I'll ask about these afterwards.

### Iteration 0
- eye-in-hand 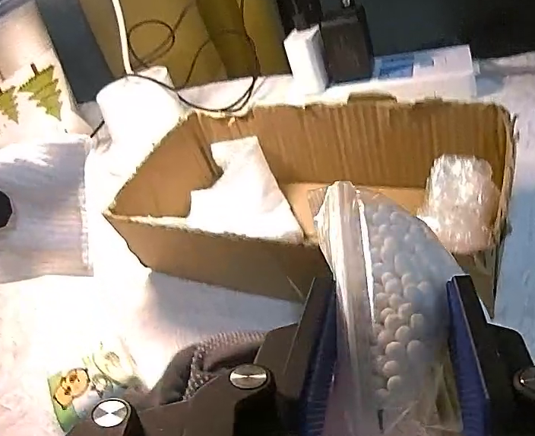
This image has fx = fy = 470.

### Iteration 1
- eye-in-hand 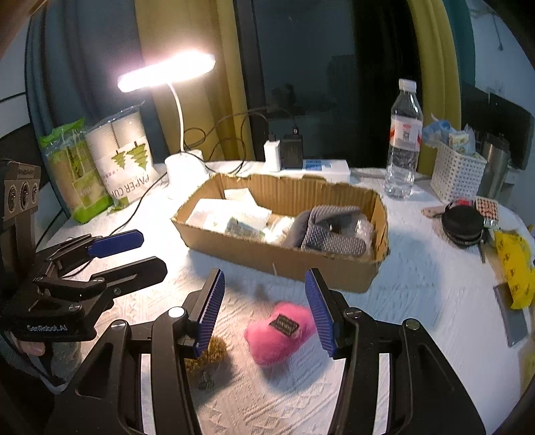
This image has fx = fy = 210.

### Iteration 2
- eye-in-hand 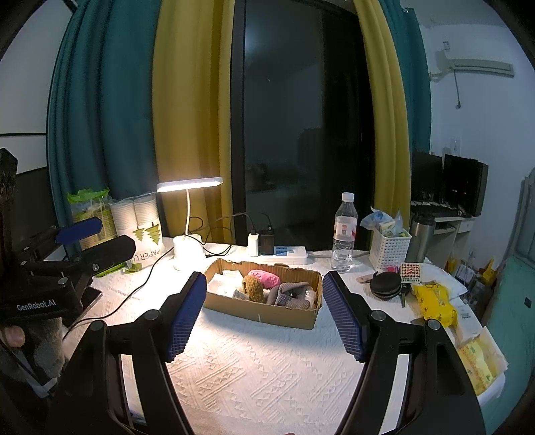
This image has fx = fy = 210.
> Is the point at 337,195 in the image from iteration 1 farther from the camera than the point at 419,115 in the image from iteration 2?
no
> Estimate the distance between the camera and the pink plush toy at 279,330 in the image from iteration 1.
15.9 cm
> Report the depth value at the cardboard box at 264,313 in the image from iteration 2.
37.2 cm
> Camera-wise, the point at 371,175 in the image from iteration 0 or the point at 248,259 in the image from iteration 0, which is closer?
the point at 248,259 in the image from iteration 0
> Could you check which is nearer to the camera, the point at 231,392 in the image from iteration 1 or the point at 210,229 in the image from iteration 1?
the point at 231,392 in the image from iteration 1
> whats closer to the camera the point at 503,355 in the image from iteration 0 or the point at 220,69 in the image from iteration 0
the point at 503,355 in the image from iteration 0
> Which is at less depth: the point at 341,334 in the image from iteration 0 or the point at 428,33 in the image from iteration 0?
the point at 341,334 in the image from iteration 0
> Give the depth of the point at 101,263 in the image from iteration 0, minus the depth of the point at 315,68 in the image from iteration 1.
-24.3 cm
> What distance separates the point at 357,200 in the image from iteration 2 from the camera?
111.7 cm
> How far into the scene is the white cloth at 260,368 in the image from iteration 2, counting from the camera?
28.6 cm
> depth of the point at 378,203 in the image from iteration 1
23.7 cm
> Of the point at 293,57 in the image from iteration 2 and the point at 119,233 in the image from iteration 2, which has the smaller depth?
the point at 119,233 in the image from iteration 2
